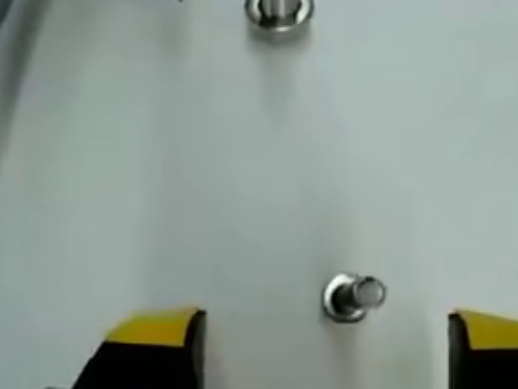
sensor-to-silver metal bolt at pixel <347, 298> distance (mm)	147
